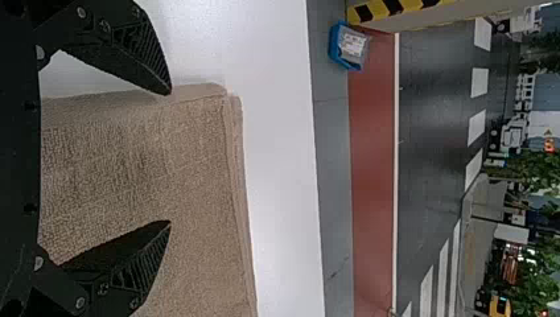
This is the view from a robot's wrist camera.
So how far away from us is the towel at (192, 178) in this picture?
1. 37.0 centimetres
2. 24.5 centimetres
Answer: 2
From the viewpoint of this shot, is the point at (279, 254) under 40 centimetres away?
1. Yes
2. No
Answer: 1
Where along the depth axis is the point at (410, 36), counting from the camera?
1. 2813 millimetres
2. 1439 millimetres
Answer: 1
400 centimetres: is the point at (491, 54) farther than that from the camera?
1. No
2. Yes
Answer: 2
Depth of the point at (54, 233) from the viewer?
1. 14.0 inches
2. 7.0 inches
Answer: 2
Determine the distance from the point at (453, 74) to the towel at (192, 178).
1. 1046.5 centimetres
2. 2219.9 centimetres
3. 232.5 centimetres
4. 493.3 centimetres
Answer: 4
